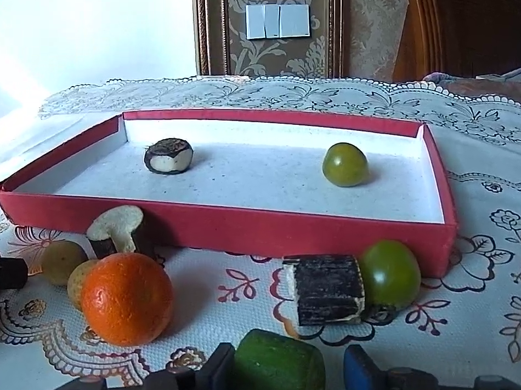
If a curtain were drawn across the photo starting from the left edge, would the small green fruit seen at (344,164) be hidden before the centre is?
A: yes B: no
B
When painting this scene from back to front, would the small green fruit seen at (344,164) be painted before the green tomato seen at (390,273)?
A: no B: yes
B
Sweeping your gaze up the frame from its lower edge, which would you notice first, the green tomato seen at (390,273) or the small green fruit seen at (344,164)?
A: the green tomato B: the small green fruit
A
